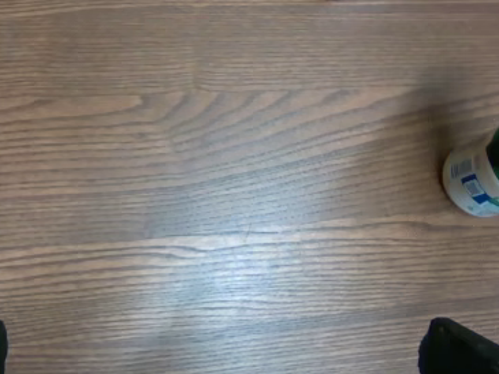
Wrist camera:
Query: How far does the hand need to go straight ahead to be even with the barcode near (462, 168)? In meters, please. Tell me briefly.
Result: Still 0.256 meters.
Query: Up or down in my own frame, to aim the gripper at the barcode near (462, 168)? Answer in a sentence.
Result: Move the gripper down.
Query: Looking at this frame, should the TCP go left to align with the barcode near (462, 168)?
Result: no
